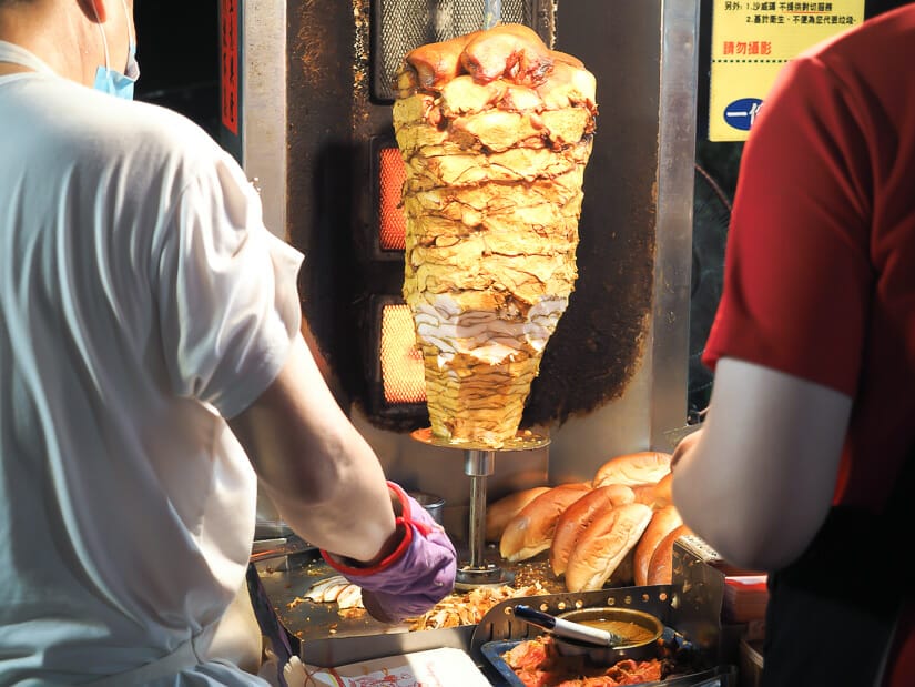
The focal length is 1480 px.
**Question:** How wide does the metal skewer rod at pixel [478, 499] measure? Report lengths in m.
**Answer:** 0.02 meters

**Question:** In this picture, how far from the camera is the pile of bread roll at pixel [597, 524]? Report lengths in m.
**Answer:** 2.23 meters

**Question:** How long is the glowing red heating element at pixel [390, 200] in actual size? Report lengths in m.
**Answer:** 0.17 meters

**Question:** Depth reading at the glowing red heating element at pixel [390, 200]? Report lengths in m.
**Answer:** 2.42 meters

